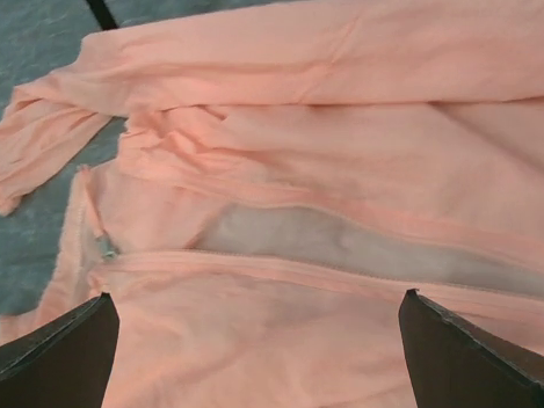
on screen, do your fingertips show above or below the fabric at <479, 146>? Below.
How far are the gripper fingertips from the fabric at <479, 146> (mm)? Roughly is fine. Approx. 203 mm.
